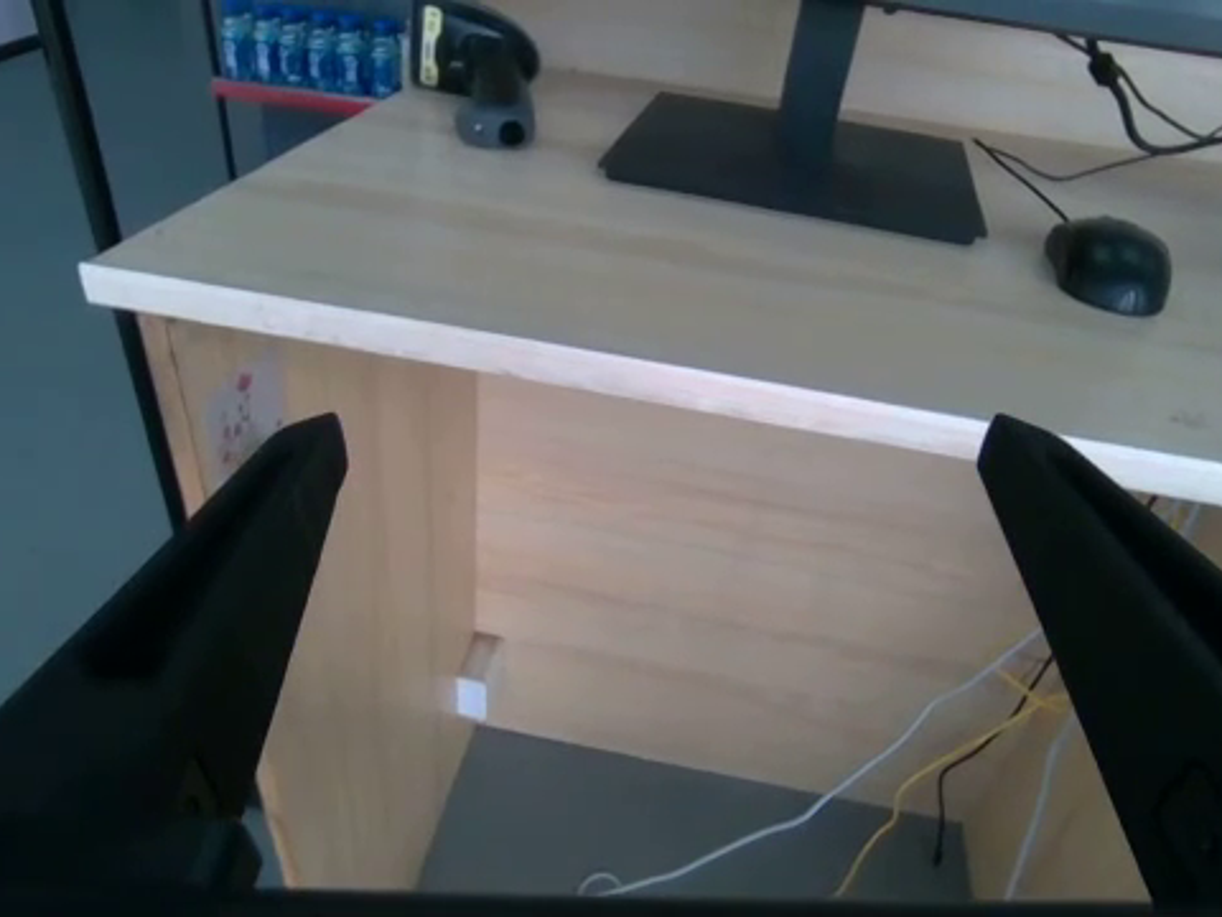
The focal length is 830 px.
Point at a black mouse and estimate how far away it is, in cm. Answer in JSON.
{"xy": [1108, 255], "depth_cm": 43.1}
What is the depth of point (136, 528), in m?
1.60
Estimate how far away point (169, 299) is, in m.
0.35
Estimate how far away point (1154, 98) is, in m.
0.70
